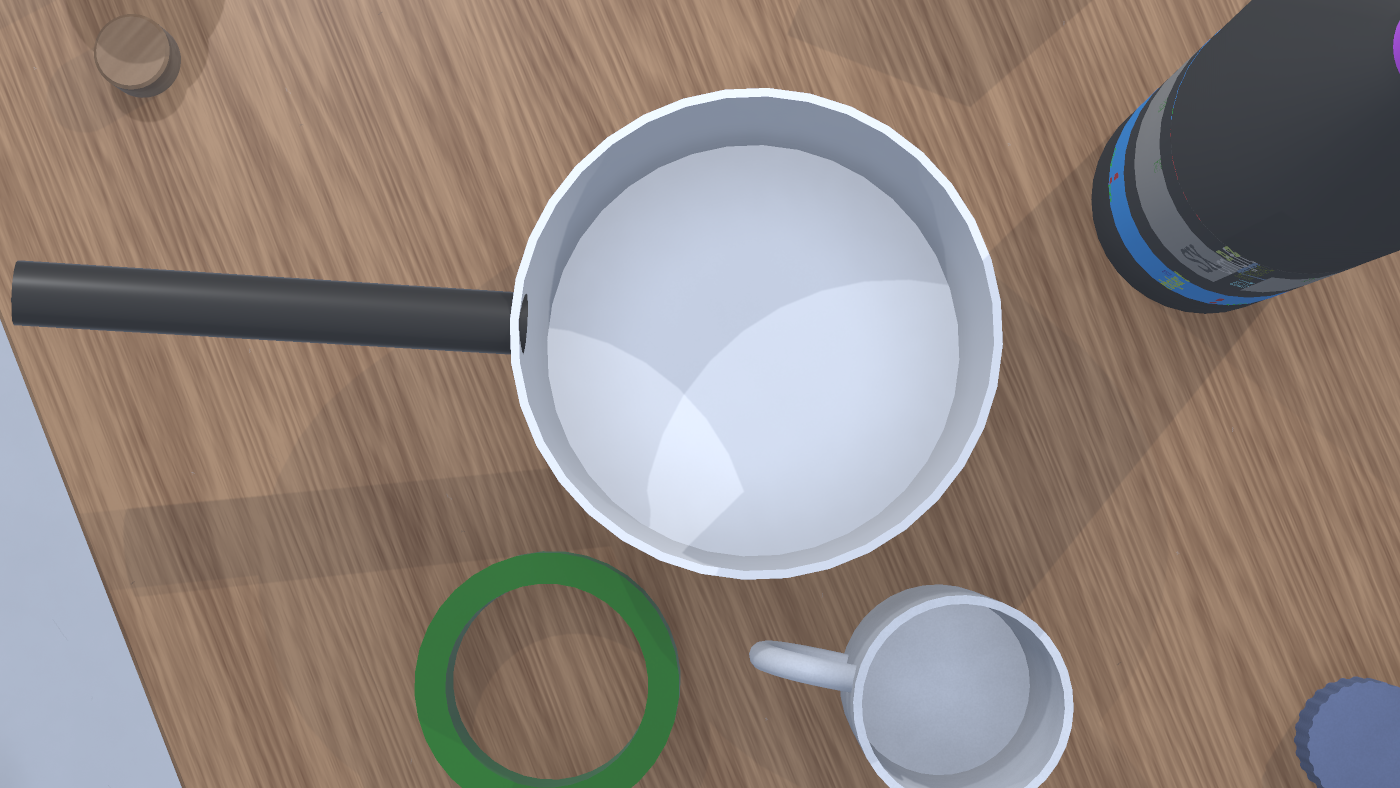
what is distance of the cylinder at [137, 55] to the camera
(Unit: m) Roughly is fine. Tell me briefly.
Estimated at 0.85 m.
Work out how far the pot at [684, 330] is from the camera's viewpoint. (Unit: m) Roughly is fine. Tell me briefly.
About 0.86 m from the camera.
What distance separates the mug at [944, 690] from the camera? (Unit: m) Roughly is fine. Tell me briefly.
Roughly 0.85 m from the viewpoint.
Does the spot at [1354, 43] or the spot at [617, 328] sit farther from the camera? Tell me briefly.
the spot at [617, 328]
From this vantage point, how far off is the spot at [917, 288]? (Unit: m) Roughly is fine. Tell me briefly.
0.86 m or so.
What's the camera's distance to the spot at [1298, 12]? (Unit: m) Roughly is fine. Answer in a sentence.
The camera is 0.61 m from the spot at [1298, 12].
How far is the cylinder at [137, 55] away from the mug at [944, 690]? (Unit: m) Roughly is fine. Answer in a sentence.
I get 0.39 m.
